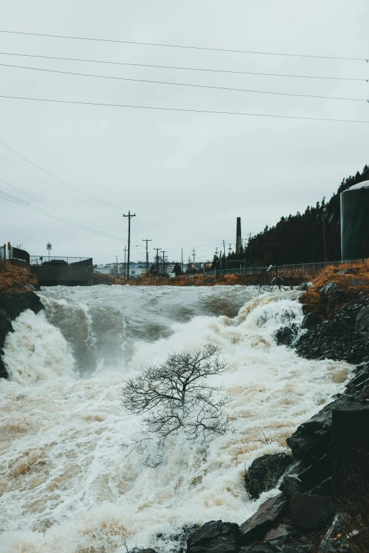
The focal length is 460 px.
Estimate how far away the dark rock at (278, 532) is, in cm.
698.4
